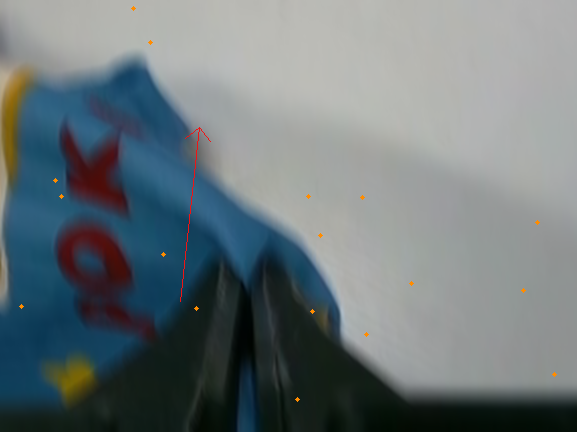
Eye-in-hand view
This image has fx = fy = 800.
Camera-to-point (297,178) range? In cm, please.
35.7 cm.
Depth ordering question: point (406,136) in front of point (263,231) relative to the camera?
No.
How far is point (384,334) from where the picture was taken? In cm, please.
33.6 cm.
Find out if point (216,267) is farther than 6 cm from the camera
Yes.
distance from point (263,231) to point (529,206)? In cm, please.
22.5 cm.
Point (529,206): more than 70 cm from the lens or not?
No.
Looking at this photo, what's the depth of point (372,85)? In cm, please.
36.3 cm.
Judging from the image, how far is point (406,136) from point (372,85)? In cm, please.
2.9 cm.
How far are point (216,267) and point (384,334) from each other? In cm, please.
21.1 cm.
